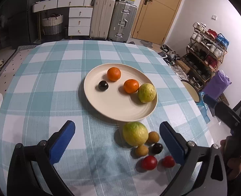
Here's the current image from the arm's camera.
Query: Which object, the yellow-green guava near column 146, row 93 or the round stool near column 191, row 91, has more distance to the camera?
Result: The round stool.
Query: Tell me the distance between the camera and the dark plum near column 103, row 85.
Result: Approx. 28.9 cm.
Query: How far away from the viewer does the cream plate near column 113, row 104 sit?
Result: Approx. 28.3 cm.
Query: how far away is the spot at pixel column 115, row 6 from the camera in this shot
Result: Approx. 115.5 cm.
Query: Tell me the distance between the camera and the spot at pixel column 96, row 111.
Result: Approx. 26.2 cm.
